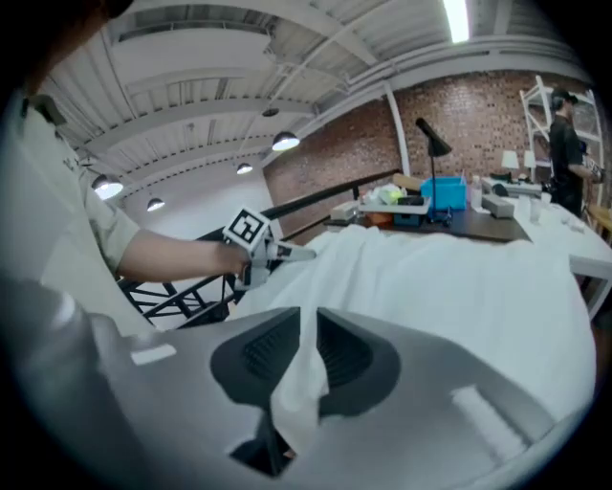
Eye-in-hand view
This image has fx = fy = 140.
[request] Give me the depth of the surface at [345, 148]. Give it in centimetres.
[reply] 286.3
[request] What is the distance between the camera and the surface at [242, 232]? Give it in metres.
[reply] 0.245
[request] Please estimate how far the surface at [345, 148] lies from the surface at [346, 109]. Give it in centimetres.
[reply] 85.3
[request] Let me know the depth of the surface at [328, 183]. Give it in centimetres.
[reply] 366.9
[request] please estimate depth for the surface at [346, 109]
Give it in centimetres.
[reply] 234.7
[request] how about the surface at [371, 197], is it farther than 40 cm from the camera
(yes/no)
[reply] yes
